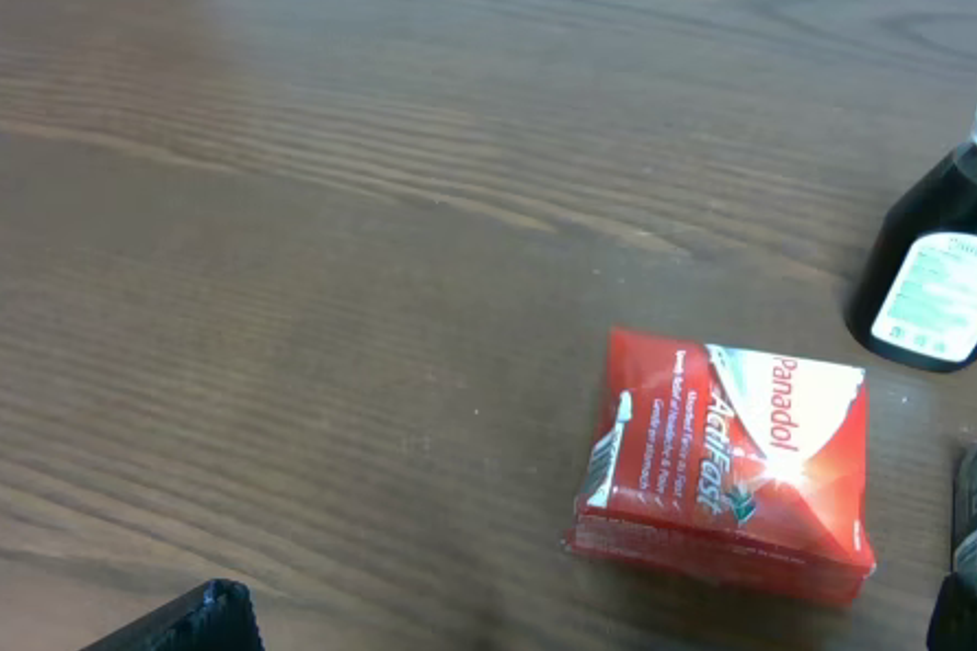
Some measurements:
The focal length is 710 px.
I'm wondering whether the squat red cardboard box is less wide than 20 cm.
Yes.

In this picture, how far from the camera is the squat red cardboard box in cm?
Roughly 20.0 cm.

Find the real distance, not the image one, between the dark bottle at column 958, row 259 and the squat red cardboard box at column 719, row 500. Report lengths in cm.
Roughly 11.5 cm.

